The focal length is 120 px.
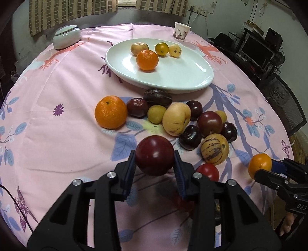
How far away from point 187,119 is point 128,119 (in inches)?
3.35

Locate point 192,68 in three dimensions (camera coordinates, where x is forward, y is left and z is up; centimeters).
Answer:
(27.9, -10.2, 14.3)

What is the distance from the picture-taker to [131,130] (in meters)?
0.161

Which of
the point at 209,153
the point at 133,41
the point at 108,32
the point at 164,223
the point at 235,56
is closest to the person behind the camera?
the point at 164,223

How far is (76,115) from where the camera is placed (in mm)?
161

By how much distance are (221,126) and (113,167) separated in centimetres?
15.9

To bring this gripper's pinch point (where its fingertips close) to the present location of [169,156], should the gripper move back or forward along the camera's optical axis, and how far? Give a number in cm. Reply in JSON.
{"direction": "back", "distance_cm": 2.9}

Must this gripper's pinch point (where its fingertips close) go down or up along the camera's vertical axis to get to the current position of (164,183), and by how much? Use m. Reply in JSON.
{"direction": "down", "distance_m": 0.037}

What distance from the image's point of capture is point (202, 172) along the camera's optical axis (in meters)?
0.121

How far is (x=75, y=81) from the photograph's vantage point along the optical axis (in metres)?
0.202

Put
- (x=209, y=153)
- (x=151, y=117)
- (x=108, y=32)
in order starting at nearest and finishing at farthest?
(x=209, y=153), (x=151, y=117), (x=108, y=32)

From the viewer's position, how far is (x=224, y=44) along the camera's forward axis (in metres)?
0.911

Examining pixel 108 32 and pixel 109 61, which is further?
pixel 108 32

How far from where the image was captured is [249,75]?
0.725 m

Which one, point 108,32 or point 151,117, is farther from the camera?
point 108,32

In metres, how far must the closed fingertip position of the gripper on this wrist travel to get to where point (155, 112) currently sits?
0.058

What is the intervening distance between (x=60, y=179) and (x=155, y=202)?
12.5 cm

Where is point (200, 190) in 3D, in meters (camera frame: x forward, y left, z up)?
(0.062, -0.030, -0.043)

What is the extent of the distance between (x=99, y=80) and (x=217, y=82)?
0.290 meters

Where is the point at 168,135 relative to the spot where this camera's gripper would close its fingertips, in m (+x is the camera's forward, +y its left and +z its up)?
(0.035, -0.021, 0.017)

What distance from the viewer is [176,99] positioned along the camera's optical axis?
0.684 feet

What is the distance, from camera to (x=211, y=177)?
0.116 metres

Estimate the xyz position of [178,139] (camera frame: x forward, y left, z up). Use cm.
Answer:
(16.4, -3.4, -2.4)

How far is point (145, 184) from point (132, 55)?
0.948 ft

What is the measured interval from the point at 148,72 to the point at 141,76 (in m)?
0.022

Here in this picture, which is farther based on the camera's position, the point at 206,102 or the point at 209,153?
the point at 206,102

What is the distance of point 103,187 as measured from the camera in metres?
0.063
